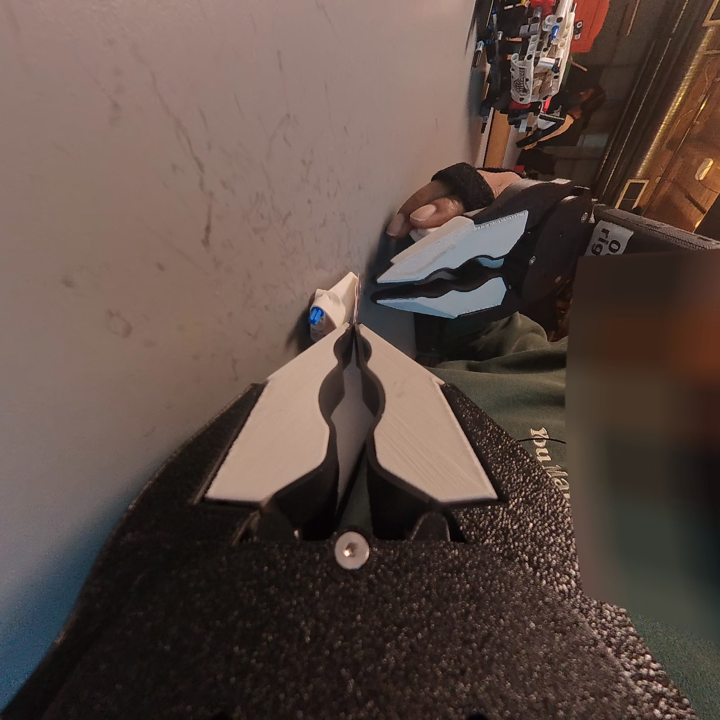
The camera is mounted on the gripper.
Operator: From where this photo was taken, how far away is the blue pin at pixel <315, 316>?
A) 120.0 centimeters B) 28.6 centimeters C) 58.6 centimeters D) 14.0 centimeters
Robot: D)
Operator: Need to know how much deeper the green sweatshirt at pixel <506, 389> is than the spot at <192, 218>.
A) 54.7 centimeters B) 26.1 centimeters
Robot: B)
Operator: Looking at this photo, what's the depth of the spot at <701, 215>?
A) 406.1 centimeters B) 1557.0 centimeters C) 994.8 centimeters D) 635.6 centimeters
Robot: A)
